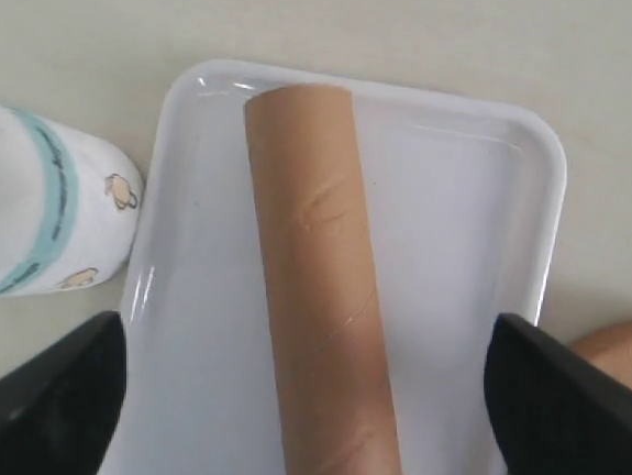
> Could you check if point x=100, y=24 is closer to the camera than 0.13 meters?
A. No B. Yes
A. No
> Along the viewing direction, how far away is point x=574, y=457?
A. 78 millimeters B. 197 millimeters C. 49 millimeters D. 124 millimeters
A. 78 millimeters
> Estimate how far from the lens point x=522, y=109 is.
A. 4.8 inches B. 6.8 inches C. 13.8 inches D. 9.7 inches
D. 9.7 inches
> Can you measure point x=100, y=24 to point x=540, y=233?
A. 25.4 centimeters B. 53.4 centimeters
A. 25.4 centimeters
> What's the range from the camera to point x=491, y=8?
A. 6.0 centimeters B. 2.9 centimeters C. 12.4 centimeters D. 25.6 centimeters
D. 25.6 centimeters
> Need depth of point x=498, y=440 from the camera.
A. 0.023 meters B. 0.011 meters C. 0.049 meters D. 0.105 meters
D. 0.105 meters
